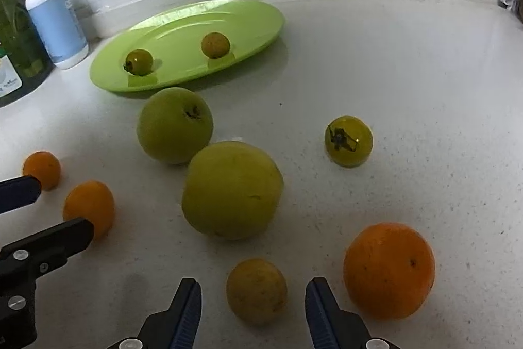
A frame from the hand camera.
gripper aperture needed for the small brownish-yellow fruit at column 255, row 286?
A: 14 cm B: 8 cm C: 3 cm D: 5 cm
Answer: C: 3 cm
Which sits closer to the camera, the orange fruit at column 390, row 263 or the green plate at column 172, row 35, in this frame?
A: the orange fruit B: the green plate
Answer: A: the orange fruit
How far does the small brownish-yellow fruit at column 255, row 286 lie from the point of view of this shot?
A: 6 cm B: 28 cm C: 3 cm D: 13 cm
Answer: D: 13 cm
